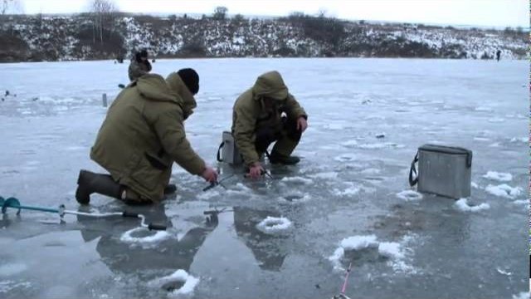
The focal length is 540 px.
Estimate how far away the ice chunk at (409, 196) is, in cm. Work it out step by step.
Edges: (395, 195), (422, 194)
Actual size ≈ 25.1 cm
Size in the image = √((422 - 395)² + (195 - 194)²) = 27 px
Distance = focal length × actual size / size in the image = 540 × 25.1 / 27 = 502.0 cm
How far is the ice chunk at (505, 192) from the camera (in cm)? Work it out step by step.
Edges: (485, 187), (520, 193)
Actual size ≈ 33.8 cm
Size in the image = √((520 - 485)² + (193 - 187)²) = 36 px
Distance = focal length × actual size / size in the image = 540 × 33.8 / 36 = 507.0 cm
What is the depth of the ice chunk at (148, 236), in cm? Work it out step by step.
Edges: (121, 234), (169, 235)
Actual size ≈ 35.2 cm
Size in the image = √((169 - 121)² + (235 - 234)²) = 48 px
Distance = focal length × actual size / size in the image = 540 × 35.2 / 48 = 396.0 cm
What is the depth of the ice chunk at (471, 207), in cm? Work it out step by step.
Edges: (454, 203), (488, 208)
Actual size ≈ 29.9 cm
Size in the image = √((488 - 454)² + (208 - 203)²) = 34 px
Distance = focal length × actual size / size in the image = 540 × 29.9 / 34 = 474.9 cm
